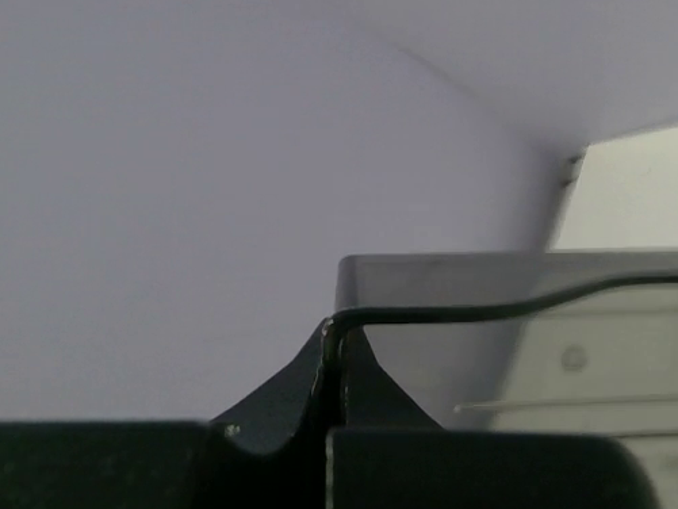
Prompt: Please verify whether the lens is less than 40 cm from the spot at <271, 141>.
Response: nope

Prompt: How distant is the spot at <271, 141> from the spot at <69, 203>, in cm? Reply in plain English.
Response: About 18.0 cm, straight-line.

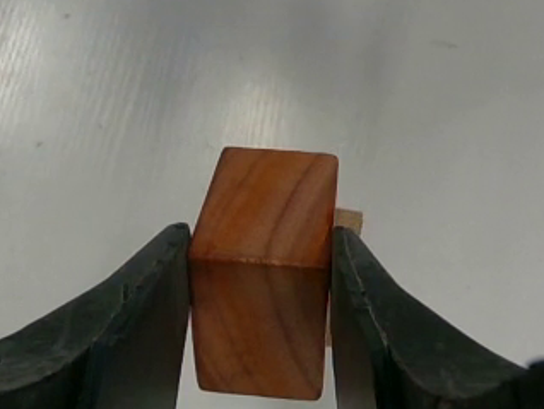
Prompt: Please verify whether the lens is less than 20 cm from the spot at <351, 339>.
Response: yep

Prompt: How distant is the spot at <101, 120> from the spot at <43, 336>, in cm? Reply in plain English.
Response: About 29.0 cm, straight-line.

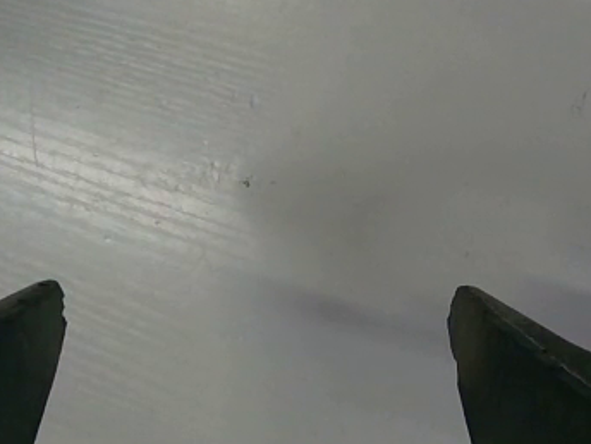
Prompt: Please verify whether the lens is less than 8 cm from the spot at <222, 81>.
Response: nope

Prompt: How distant is the spot at <222, 81> from the spot at <475, 253>, in cm? Reply in plain English.
Response: About 8.9 cm, straight-line.

